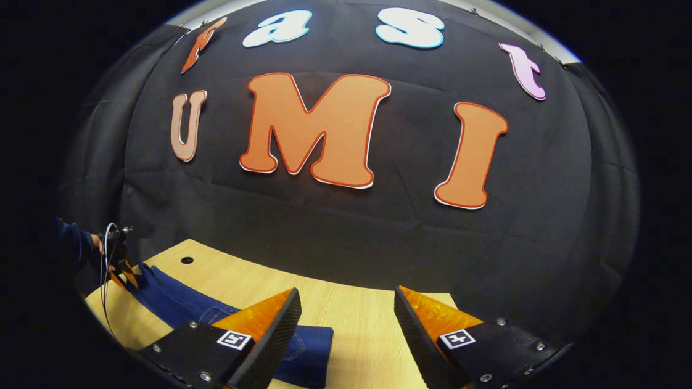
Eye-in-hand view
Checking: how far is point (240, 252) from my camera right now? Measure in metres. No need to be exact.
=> 0.67
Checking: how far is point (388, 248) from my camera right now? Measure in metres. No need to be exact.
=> 0.56
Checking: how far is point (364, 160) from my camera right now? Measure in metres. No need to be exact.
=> 0.48
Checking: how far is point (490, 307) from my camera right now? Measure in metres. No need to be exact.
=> 0.59
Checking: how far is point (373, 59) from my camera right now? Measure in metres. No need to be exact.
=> 0.39
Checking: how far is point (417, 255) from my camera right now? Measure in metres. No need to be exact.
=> 0.55
